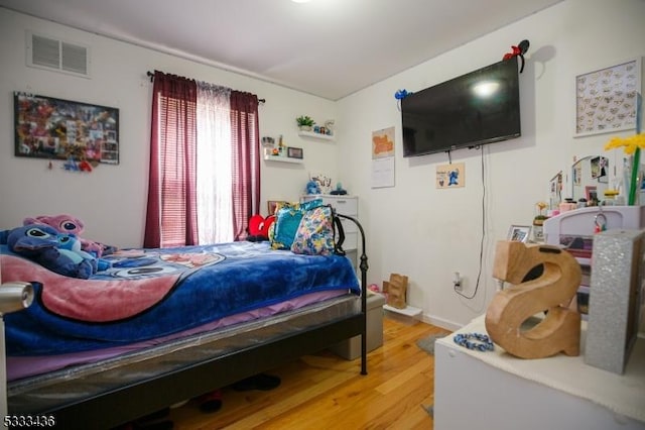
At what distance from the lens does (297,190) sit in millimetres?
3615

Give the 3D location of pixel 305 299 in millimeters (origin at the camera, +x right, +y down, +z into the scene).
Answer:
(-98, 496, 1723)

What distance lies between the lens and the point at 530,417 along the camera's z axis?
0.61 metres

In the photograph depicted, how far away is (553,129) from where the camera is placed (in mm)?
2076

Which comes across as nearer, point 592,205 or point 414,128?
point 592,205

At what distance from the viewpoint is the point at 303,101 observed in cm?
365

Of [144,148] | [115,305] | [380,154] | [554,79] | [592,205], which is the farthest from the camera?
[380,154]

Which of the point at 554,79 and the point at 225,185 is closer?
the point at 554,79

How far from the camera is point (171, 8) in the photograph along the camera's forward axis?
2.11 metres

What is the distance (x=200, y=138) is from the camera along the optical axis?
9.50 feet

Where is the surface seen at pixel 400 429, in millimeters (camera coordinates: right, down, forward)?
(389, 1065, 1454)

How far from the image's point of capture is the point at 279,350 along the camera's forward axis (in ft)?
5.16

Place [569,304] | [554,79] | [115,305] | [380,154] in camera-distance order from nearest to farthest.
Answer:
1. [569,304]
2. [115,305]
3. [554,79]
4. [380,154]

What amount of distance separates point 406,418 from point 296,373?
0.74 m

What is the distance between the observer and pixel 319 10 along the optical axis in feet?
6.98

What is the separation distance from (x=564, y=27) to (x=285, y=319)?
268 centimetres

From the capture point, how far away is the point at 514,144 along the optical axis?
2.29m

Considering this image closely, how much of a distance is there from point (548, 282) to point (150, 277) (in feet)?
5.13

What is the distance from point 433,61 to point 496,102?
0.86 m

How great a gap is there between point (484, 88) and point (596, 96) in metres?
0.69

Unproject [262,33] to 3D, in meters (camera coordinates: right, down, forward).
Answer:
(-0.50, -1.50, 2.42)

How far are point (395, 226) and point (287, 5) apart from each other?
2.23 m
